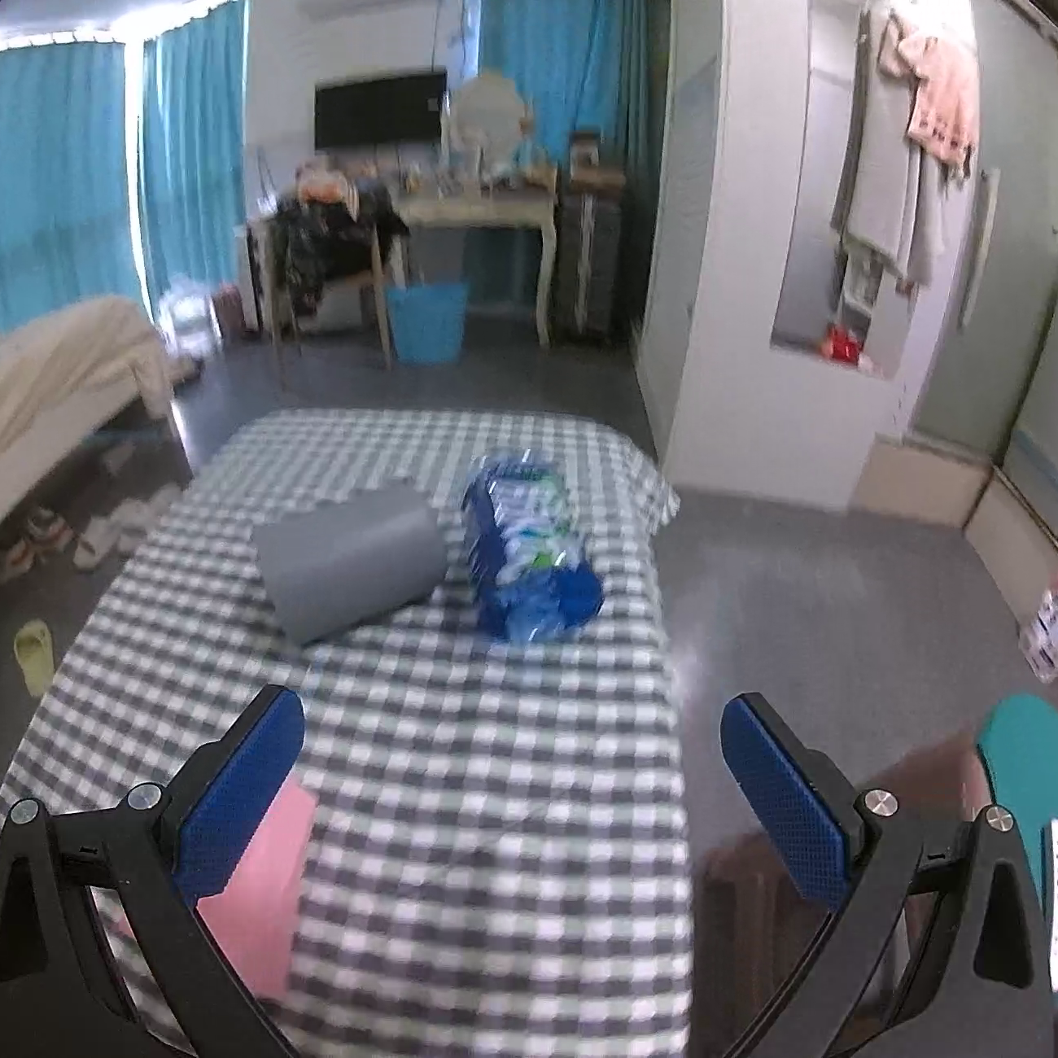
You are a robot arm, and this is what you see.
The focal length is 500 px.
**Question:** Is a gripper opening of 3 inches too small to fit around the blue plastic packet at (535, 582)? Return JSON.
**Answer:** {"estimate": false}

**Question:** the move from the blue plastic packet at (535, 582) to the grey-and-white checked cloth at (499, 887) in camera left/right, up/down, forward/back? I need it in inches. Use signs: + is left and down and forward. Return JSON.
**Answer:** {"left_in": 0.7, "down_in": 5.0, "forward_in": -2.6}

